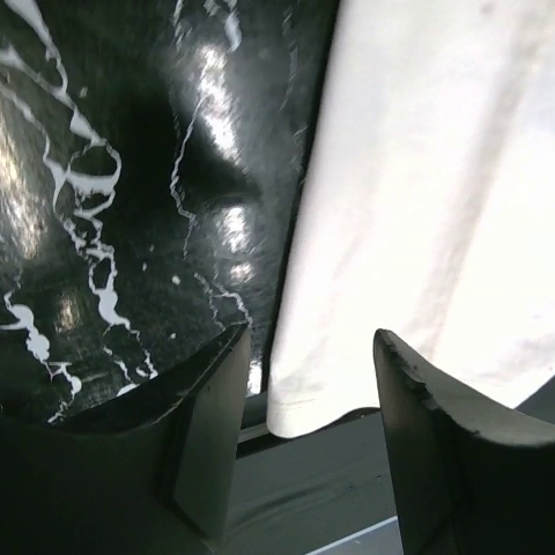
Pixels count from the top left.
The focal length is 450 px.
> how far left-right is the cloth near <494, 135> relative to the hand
9.3 cm right.
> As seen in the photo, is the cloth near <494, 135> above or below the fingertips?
Above.
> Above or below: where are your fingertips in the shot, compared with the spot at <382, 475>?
Above.
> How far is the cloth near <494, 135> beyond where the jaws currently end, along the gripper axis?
Approximately 12.6 cm.
